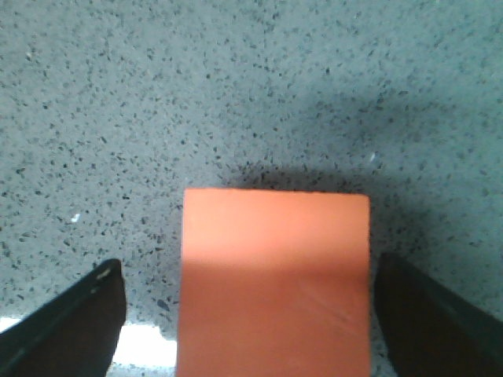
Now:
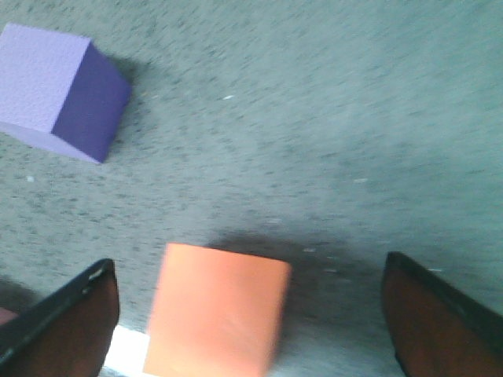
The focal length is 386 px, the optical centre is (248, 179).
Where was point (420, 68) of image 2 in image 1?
out of view
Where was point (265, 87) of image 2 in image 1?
out of view
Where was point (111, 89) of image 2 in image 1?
out of view
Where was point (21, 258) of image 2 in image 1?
out of view
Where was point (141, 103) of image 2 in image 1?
out of view
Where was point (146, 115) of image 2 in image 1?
out of view
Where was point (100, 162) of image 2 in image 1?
out of view
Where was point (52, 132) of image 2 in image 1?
out of view
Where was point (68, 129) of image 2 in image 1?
out of view
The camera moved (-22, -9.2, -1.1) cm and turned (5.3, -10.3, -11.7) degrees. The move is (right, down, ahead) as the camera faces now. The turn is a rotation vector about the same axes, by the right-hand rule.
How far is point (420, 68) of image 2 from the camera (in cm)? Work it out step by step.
In image 1: out of view, so can't triangulate
Depth by eye ≈ 26.2 cm
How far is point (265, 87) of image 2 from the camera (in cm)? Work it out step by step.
In image 1: out of view, so can't triangulate
Depth by eye ≈ 27.3 cm
